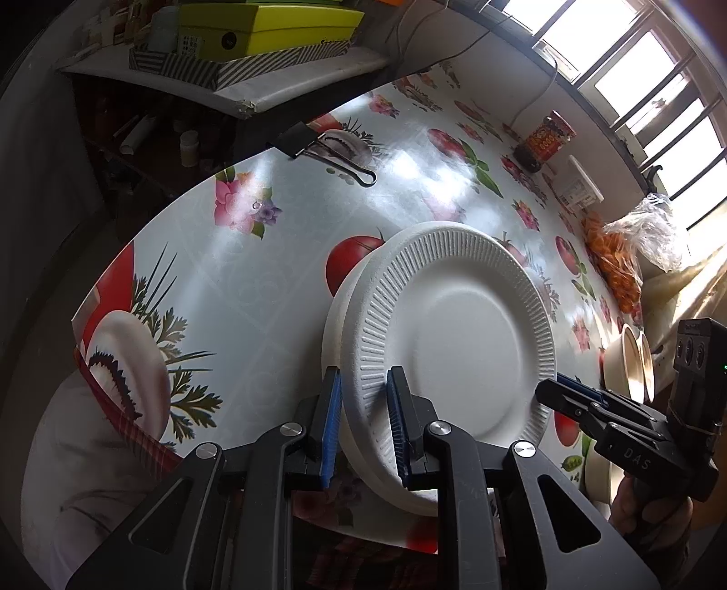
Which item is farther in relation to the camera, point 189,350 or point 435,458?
point 189,350

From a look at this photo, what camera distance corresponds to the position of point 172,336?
0.348 ft

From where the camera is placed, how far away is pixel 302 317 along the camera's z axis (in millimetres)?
157

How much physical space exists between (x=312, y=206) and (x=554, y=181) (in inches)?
21.92

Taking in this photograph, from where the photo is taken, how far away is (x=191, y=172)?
461 millimetres

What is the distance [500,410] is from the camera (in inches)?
6.33

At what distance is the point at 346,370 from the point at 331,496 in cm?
7.4

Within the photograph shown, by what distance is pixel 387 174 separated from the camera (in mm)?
237

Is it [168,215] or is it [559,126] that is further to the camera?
[559,126]

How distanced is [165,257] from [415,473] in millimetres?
130

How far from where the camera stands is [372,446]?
0.112 meters

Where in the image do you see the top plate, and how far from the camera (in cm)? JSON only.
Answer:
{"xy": [459, 335], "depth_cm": 16.5}

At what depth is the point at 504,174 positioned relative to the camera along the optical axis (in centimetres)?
35.6

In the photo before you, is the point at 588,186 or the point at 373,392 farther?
the point at 588,186

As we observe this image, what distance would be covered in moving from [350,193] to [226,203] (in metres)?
0.099

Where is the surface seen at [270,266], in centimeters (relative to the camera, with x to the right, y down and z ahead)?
(-5.4, -2.3, 16.0)

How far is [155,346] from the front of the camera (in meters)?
0.096

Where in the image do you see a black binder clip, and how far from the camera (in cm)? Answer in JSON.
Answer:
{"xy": [317, 147], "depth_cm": 21.9}

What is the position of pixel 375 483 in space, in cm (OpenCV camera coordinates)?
(0.7, 8.7, 11.6)
